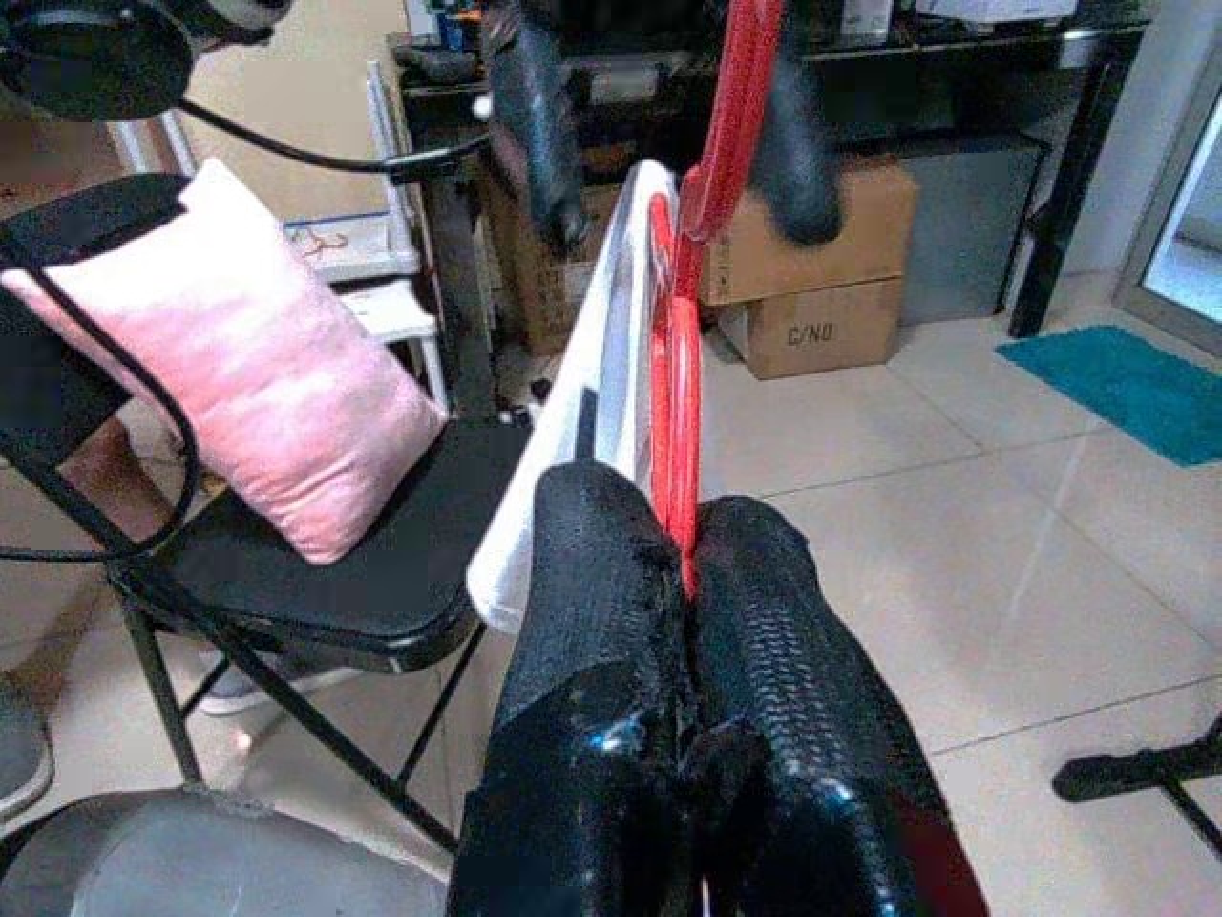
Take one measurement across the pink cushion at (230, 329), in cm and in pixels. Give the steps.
Physical span ≈ 33.6 cm
Opposite edges: (148, 233), (381, 506)
Span in pixels = √((381 - 148)² + (506 - 233)²) = 359 px
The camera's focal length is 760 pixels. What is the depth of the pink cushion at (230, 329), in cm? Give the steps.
Depth = focal length · physical span / span in pixels = 760 · 33.6 / 359 = 71.1 cm
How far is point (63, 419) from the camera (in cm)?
67.3
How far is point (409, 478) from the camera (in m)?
0.87
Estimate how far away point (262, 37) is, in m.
0.29
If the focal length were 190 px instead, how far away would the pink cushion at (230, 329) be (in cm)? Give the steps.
Depth = focal length · physical span / span in pixels = 190 · 33.6 / 359 = 17.8 cm
